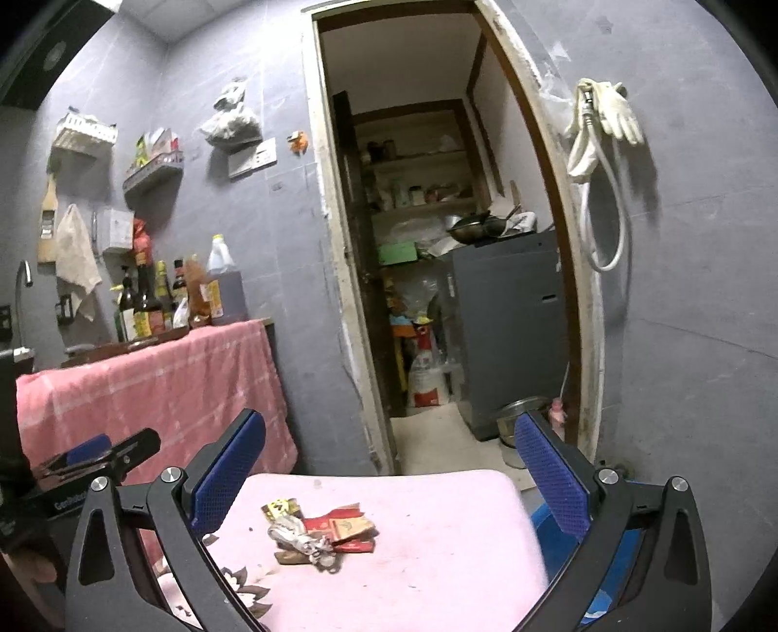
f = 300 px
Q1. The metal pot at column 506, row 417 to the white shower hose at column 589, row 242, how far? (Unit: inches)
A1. 27.7 inches

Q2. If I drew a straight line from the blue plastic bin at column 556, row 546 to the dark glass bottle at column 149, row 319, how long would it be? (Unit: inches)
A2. 41.4 inches

